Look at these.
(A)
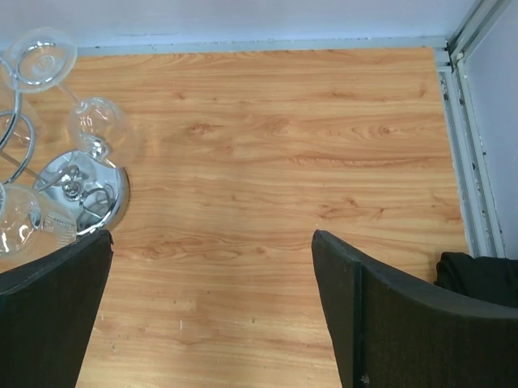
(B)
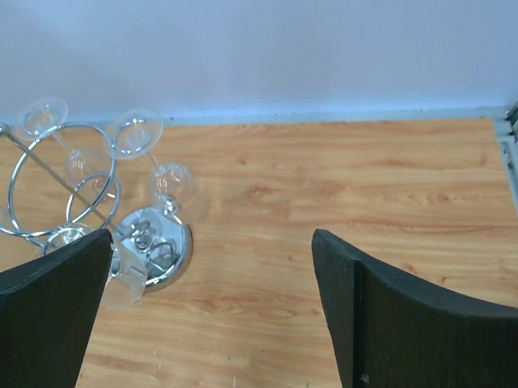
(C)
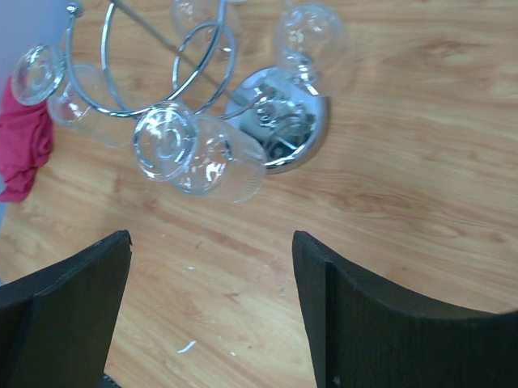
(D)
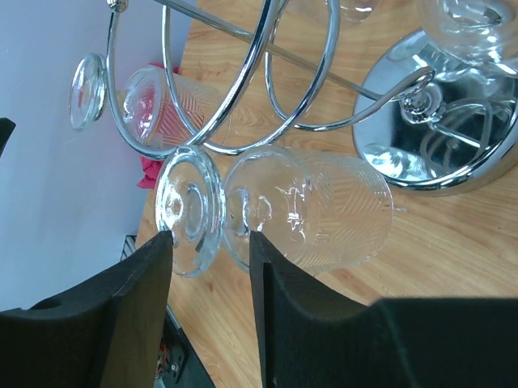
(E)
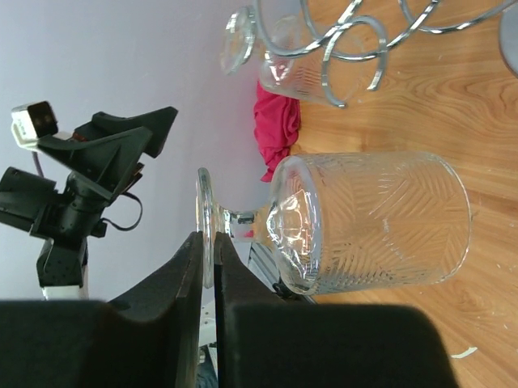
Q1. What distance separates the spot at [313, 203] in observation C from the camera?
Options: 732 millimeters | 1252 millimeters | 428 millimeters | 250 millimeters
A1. 428 millimeters

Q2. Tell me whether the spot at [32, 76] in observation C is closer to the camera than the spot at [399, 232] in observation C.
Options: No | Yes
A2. Yes

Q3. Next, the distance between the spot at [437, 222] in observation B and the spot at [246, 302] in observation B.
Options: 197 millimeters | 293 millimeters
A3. 293 millimeters

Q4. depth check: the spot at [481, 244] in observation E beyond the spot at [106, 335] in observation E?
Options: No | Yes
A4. Yes

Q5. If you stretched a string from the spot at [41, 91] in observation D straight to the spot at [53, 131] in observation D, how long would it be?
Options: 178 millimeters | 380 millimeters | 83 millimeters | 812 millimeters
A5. 83 millimeters

